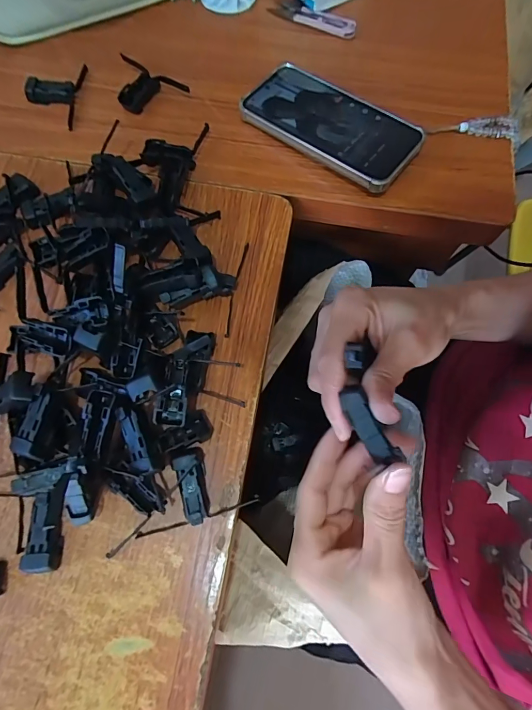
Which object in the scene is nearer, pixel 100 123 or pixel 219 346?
pixel 219 346

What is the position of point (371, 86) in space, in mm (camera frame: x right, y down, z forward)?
(111, -282, 393)

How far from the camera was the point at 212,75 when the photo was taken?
1.274 ft

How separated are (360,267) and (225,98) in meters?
0.225

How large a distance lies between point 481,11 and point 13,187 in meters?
0.543

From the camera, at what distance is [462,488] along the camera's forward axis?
270 millimetres

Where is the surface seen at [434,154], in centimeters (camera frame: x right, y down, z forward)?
(16.4, -19.5, 36.4)

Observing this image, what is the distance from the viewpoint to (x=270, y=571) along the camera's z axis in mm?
289

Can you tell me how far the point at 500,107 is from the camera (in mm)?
384

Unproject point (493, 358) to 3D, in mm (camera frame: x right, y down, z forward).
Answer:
(191, 3, 313)

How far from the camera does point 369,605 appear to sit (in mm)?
176

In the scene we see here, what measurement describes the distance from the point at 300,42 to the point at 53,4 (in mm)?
254

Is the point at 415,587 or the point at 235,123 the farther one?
the point at 235,123

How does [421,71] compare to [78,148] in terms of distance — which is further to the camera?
[421,71]

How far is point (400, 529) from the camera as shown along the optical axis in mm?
176

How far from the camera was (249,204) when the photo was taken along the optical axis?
341 millimetres

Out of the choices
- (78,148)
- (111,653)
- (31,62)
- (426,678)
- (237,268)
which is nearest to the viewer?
(426,678)

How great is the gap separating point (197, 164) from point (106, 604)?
1.192 feet

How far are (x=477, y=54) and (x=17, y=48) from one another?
1.617ft

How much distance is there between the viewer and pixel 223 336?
0.991ft

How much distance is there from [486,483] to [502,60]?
1.437ft

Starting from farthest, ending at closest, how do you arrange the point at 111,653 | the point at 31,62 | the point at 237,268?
the point at 31,62 → the point at 237,268 → the point at 111,653

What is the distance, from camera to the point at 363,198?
346mm
